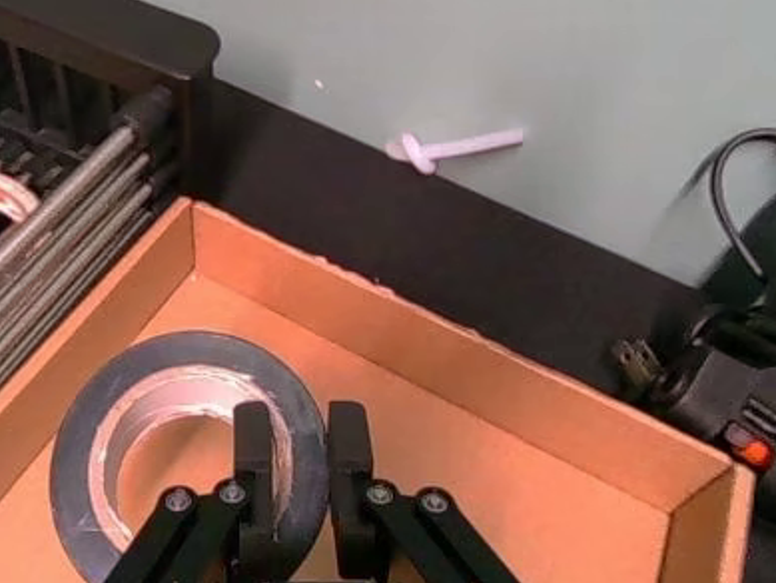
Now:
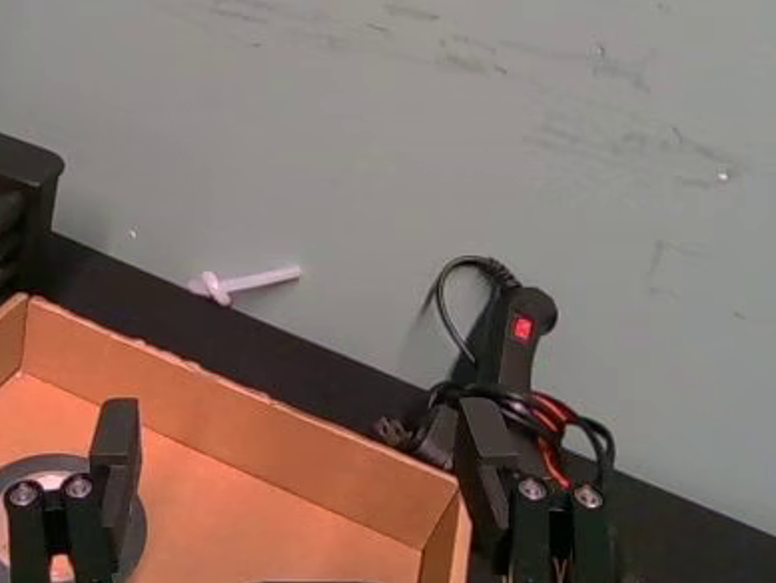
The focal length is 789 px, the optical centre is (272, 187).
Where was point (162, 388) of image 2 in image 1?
[349, 309]
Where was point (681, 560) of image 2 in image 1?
out of view
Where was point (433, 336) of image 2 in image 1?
[699, 221]
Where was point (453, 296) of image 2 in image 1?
[735, 177]
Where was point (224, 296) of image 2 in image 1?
[427, 163]
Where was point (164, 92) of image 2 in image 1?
out of view
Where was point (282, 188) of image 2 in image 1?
[499, 38]
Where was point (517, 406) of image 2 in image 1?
out of view
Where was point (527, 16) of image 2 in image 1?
out of view
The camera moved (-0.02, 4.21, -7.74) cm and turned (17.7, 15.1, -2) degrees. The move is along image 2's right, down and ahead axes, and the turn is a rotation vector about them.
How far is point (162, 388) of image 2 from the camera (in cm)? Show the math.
Same point in image 1: (349, 309)
Lens distortion: small
Without the rotation = (349, 309) rotated by (-17.7, -15.1, 2) degrees = (125, 584)
Parallax in y = 584 - 388 = 196 px
Pixels from centre = 584 - 187 = 397 px
Depth = (focal length × move down - pixels from centre × move ahead) / parallax = (789 × 4.21 - 397 × (-7.74)) / 196 = (3321.69 - (-3072.78)) / 196 = 6394.47 / 196 = 32.6 cm
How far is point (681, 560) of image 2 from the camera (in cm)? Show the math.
Same point in image 1: out of view, so can't triangulate
Estimated depth ≈ 33.8 cm
